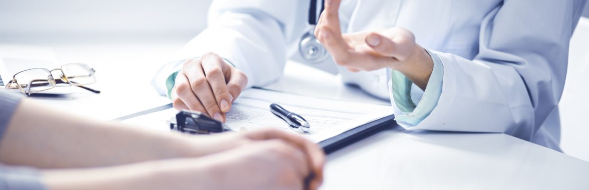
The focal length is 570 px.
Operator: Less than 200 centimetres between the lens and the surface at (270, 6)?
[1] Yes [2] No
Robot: 1
